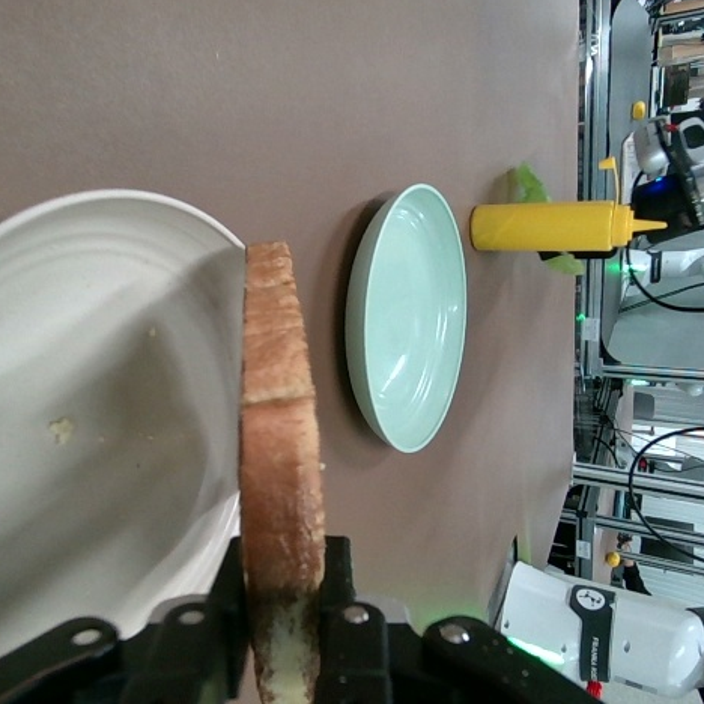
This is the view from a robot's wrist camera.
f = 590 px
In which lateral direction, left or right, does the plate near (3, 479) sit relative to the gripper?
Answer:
left
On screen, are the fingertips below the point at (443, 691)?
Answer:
no
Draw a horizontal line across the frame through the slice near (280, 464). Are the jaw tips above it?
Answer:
no
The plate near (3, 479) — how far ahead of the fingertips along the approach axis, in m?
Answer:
~0.025 meters
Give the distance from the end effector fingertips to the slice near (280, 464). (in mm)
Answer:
~55 millimeters
